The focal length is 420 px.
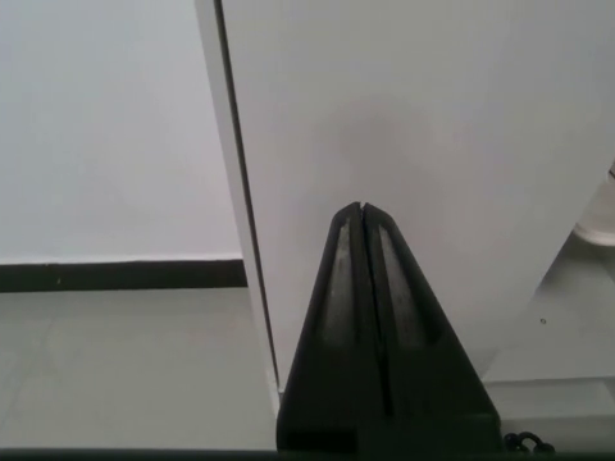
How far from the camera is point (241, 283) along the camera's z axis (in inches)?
29.77

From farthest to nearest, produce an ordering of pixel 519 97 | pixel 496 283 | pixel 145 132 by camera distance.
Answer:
pixel 145 132, pixel 496 283, pixel 519 97

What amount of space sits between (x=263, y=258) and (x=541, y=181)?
197 millimetres

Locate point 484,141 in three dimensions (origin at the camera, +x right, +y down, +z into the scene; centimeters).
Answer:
(10.6, -5.3, 24.8)

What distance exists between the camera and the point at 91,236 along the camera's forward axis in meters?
0.691

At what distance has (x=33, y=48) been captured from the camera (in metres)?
0.487

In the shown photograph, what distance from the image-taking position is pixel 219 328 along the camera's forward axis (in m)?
0.714

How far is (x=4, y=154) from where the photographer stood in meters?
0.585

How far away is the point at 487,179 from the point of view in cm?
26.9

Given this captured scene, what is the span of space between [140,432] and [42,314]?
0.293 m

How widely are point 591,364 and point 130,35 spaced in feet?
2.226

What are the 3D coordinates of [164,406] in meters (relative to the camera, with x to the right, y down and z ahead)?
(-0.212, 0.262, 0.630)

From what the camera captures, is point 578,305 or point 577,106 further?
point 578,305

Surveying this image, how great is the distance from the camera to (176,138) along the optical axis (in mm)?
565

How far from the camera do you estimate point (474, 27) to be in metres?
0.201

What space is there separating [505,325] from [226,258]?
1.524ft

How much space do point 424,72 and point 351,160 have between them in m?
0.064

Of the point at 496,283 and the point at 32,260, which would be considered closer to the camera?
the point at 496,283

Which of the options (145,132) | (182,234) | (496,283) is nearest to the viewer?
(496,283)

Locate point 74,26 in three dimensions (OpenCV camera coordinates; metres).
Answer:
(-0.252, -0.222, 0.469)

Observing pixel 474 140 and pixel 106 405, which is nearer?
pixel 474 140

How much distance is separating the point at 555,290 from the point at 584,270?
6.7 centimetres

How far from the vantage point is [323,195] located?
0.886ft
